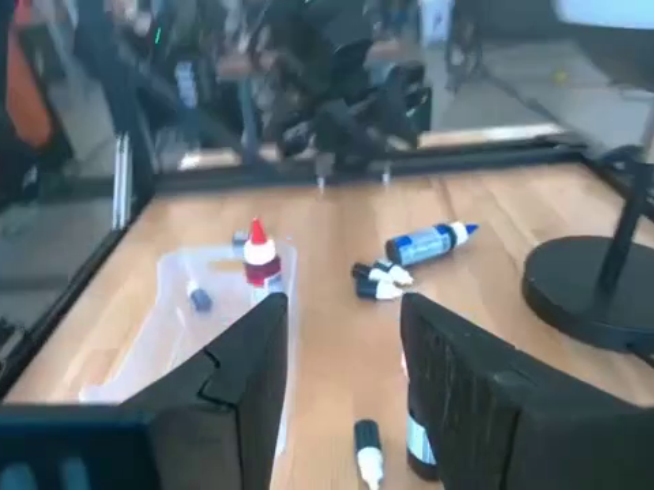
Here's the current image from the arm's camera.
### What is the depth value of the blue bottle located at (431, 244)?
52 centimeters

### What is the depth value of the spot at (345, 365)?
40 centimeters

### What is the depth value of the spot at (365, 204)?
67 centimeters

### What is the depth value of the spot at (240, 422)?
6 centimeters

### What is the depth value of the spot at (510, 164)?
74 centimeters

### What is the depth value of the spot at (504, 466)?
6 centimeters

